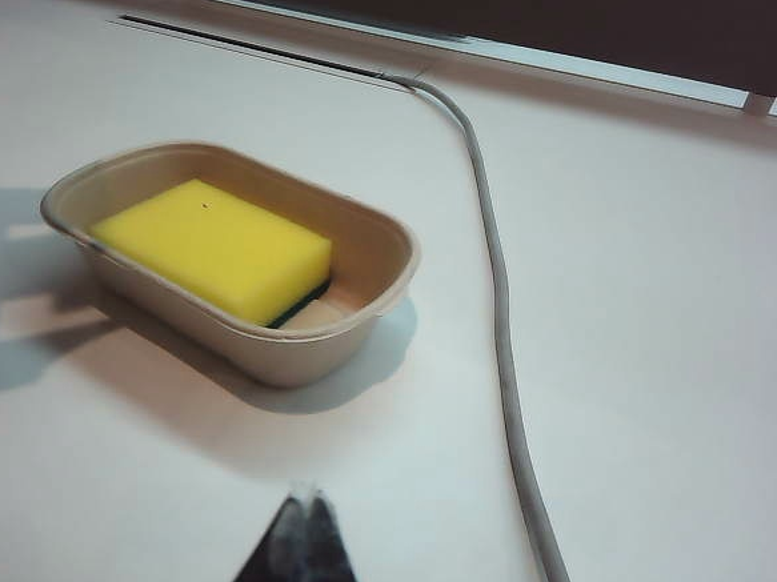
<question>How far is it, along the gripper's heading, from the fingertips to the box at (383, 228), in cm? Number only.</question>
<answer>21.0</answer>
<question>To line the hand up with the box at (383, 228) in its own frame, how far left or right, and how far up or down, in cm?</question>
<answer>right 2.3 and down 2.1</answer>
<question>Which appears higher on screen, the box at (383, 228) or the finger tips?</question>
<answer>The box at (383, 228).</answer>
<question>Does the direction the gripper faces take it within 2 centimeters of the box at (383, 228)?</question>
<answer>No.</answer>
